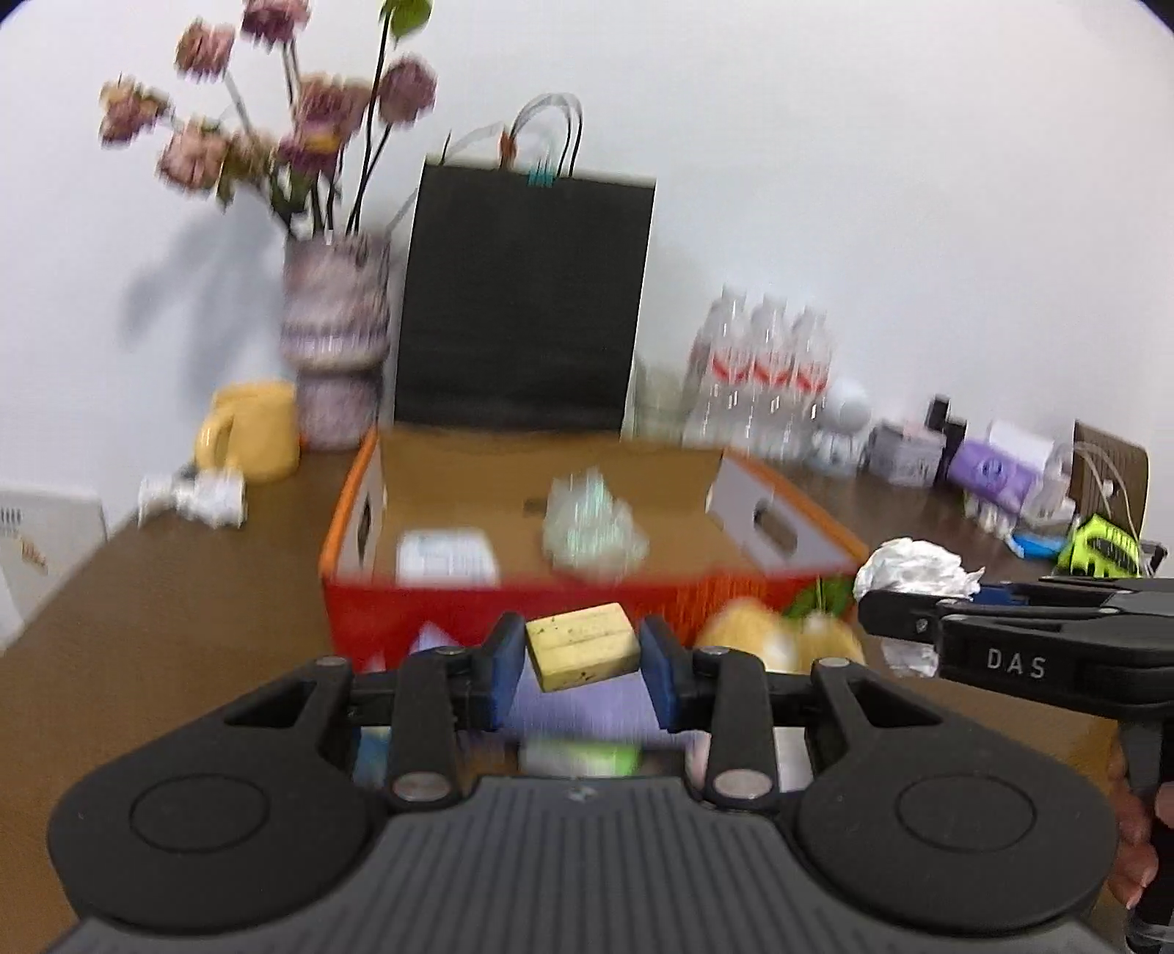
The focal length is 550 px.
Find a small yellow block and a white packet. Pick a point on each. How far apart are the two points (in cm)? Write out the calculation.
Small yellow block: at (582, 646), depth ≈ 13.1 cm
White packet: at (443, 558), depth ≈ 32.2 cm
Difference in the image plane ≈ 8.5 cm
Depth difference = 32.2 - 13.1 = 19.1 cm
Straight-line distance = √(difference in the image plane² + depth difference²) = √(8.5² + 19.1²) = 20.9 cm
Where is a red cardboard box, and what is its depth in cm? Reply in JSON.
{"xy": [439, 613], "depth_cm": 25.9}
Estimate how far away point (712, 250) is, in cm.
66.5
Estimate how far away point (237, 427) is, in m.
0.454
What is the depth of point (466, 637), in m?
0.269
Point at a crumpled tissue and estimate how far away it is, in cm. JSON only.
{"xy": [194, 496], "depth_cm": 39.7}
